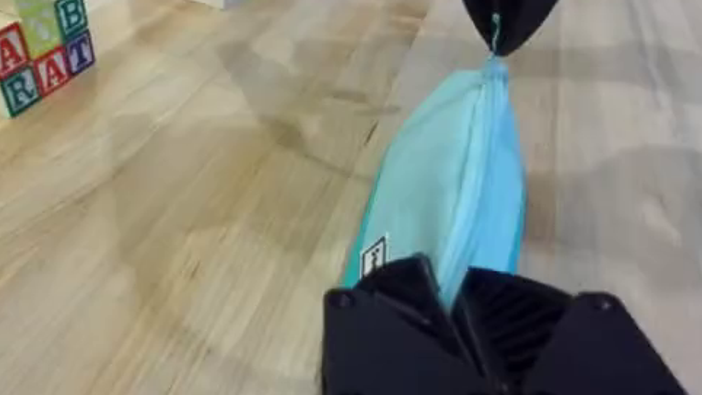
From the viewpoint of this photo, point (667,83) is 20.7 inches away.
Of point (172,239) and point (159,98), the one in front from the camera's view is point (172,239).
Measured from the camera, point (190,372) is 9.4 inches away.
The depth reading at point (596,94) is 19.4 inches.
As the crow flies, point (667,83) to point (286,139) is 15.0 inches.
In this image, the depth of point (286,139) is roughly 14.9 inches.
